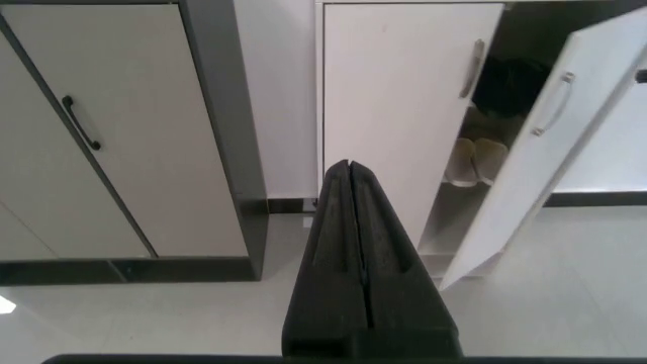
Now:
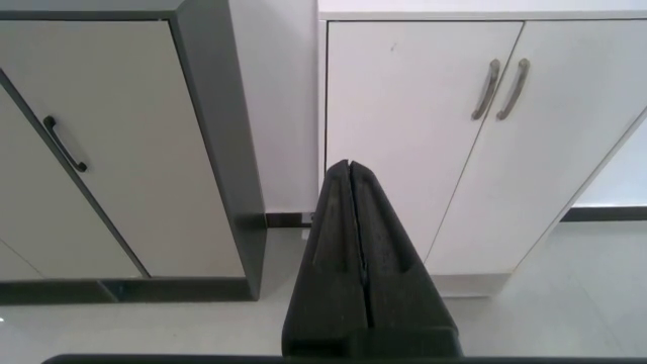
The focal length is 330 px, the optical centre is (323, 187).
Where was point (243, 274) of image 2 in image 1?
[246, 254]
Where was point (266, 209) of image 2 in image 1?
[268, 195]
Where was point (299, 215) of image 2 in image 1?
[301, 201]
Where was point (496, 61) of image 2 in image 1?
[480, 41]
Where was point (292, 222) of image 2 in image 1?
[294, 209]
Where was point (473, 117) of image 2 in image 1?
[461, 96]
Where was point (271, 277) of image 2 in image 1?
[273, 260]
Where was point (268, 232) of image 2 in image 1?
[270, 217]
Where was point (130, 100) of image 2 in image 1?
[143, 81]
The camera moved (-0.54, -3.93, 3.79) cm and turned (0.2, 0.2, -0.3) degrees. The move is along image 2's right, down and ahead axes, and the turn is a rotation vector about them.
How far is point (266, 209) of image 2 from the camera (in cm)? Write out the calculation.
Same point in image 1: (268, 195)
Lens distortion: small
Corrected for the turn = (268, 195) rotated by (-0.2, -0.2, 0.3) degrees = (267, 196)
Disparity in y = 196 - 209 = -13 px
Pixels from centre = 196 - 187 = 9 px
Depth = (focal length * move down - pixels from centre * move ahead) / disparity = (330 * (-3.93) - 9 * 3.79) / (-13) = (-1296.9 - 34.11) / (-13) = -1331.01 / (-13) = 102.4 cm
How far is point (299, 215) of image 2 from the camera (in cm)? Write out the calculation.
Same point in image 1: (301, 201)
Lens distortion: small
Corrected for the turn = (301, 201) rotated by (-0.2, -0.2, 0.3) degrees = (300, 202)
Disparity in y = 202 - 215 = -13 px
Pixels from centre = 202 - 187 = 15 px
Depth = (focal length * move down - pixels from centre * move ahead) / disparity = (330 * (-3.93) - 15 * 3.79) / (-13) = (-1296.9 - 56.85) / (-13) = -1353.75 / (-13) = 104.1 cm
